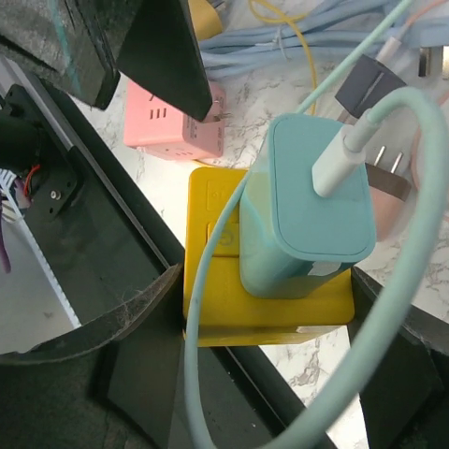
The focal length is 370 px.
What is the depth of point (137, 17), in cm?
17.1
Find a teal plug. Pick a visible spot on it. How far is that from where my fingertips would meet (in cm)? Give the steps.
Where the fingertips would meet: pixel (267, 276), depth ≈ 14.9 cm
Teal plug: pixel (302, 238), depth ≈ 8.6 cm
Forward = object depth - fingertip depth = 8.6 - 14.9 = -6.3 cm
Right of the fingertips ≈ 0.9 cm
Down from the fingertips ≈ -1.8 cm
Straight-line distance = √(forward² + right² + down²) = √((-6.3)² + 0.9² + (-1.8)²) = 6.6 cm
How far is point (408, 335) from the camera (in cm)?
8.2
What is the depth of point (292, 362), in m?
0.281
